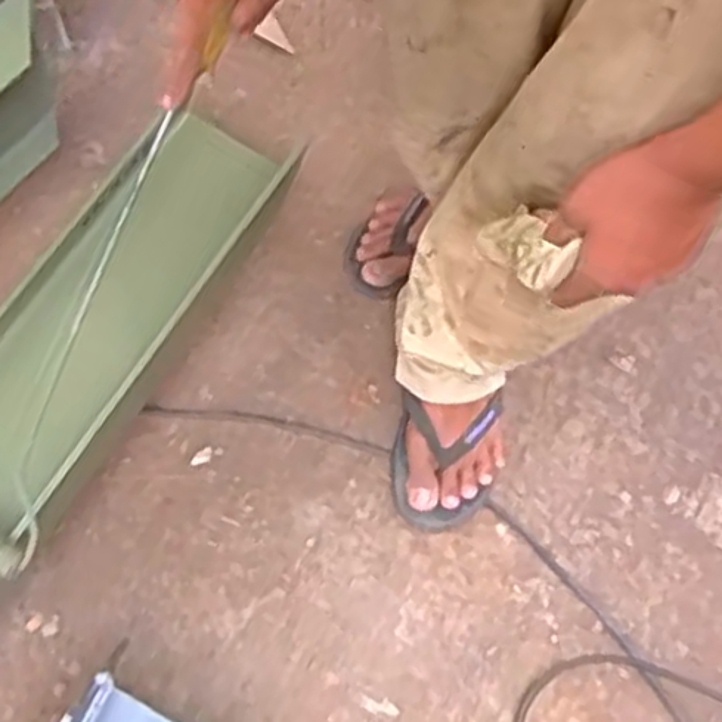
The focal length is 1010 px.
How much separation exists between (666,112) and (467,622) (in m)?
0.592

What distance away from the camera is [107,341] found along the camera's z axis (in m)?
0.996

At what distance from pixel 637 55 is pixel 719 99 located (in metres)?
0.054

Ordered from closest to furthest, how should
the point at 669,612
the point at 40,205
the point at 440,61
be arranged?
the point at 440,61, the point at 669,612, the point at 40,205

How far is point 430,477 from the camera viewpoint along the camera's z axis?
1.058 meters

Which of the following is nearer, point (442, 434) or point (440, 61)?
point (440, 61)

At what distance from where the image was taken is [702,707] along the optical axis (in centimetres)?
103.0

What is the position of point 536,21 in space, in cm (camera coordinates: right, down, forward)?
(11.7, -22.9, 67.3)

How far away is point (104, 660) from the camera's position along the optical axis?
1012 mm

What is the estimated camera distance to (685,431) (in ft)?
3.724

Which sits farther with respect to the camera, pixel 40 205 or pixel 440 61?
pixel 40 205

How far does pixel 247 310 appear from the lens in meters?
1.143

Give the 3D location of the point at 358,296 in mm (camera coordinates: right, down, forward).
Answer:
(-5, -79, 1201)

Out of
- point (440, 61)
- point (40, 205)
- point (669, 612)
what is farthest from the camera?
point (40, 205)

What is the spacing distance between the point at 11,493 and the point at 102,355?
6.63 inches

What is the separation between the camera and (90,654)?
3.307 ft

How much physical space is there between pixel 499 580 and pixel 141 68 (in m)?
0.760

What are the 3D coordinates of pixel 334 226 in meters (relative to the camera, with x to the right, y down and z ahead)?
(-0.034, -0.165, 1.221)

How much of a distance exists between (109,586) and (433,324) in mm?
421

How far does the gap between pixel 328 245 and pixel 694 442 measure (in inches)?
18.22

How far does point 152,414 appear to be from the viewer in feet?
3.564

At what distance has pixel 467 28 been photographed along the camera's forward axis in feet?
2.271
